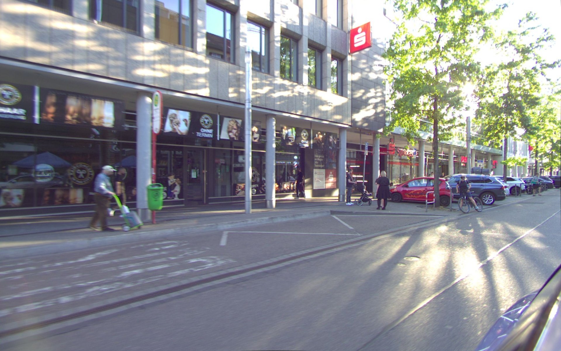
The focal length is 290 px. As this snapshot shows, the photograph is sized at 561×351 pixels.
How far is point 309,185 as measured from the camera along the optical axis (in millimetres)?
18118

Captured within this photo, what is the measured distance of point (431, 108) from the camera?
1406 centimetres

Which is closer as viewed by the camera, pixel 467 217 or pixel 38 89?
pixel 38 89

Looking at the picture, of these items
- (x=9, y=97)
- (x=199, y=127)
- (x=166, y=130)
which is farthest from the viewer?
(x=199, y=127)

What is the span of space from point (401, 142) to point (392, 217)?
14.8 metres

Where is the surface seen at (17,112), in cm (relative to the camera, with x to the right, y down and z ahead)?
(-625, -138, 697)

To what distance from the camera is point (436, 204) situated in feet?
46.1

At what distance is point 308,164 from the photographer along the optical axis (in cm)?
1801

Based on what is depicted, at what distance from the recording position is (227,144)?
15084 millimetres

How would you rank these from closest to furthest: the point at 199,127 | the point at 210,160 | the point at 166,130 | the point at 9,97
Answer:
the point at 9,97 < the point at 166,130 < the point at 199,127 < the point at 210,160

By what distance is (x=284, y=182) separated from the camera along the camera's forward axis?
55.8ft

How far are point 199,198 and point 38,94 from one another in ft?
24.0

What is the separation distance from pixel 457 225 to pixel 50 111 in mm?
11997

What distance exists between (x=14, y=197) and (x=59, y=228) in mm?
3577

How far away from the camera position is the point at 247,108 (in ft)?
34.8

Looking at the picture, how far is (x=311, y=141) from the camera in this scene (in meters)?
14.0

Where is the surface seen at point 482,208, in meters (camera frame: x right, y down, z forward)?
(9.41, 1.62, 13.26)

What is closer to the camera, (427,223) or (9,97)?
(9,97)

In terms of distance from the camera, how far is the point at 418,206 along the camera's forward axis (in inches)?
539

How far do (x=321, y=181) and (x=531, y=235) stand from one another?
12065mm

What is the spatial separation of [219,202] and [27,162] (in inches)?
380

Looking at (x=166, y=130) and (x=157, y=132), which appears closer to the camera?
(x=157, y=132)

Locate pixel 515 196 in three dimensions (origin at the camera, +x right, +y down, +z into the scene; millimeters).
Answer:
(17438, 1740, 21211)
